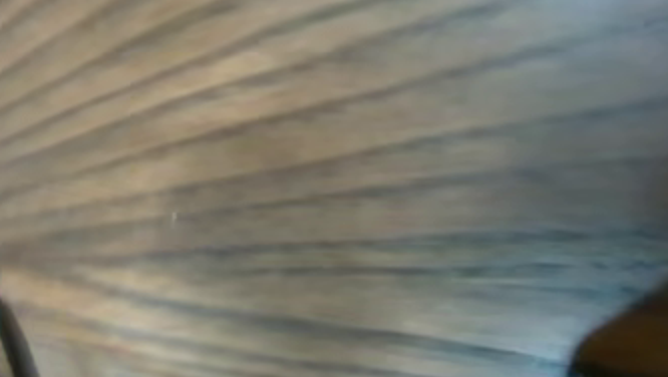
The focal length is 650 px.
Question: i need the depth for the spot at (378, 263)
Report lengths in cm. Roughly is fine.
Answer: 11

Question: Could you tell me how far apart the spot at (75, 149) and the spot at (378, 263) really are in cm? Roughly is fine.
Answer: 8

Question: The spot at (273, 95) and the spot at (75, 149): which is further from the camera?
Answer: spot at (75, 149)

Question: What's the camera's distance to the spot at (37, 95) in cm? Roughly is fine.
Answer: 14

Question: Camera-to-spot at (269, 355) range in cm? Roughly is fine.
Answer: 13

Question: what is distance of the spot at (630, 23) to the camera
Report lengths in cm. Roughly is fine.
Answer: 8

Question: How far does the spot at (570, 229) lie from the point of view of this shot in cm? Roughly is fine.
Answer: 9

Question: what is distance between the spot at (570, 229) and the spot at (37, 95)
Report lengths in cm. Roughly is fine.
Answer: 12

